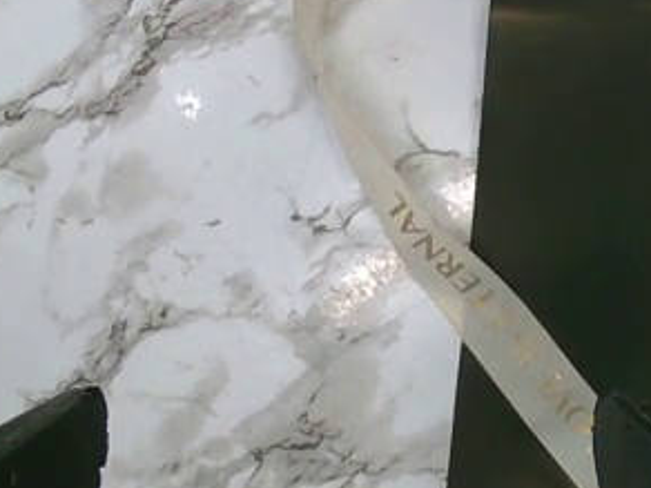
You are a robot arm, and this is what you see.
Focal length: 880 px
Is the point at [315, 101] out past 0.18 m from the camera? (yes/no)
yes
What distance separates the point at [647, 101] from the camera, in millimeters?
I'd say 284 mm.
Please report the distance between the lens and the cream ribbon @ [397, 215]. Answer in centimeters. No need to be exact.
It's 31 cm away.
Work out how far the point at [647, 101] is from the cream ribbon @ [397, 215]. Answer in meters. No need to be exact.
0.09 m
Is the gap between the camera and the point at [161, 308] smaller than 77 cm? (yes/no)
yes
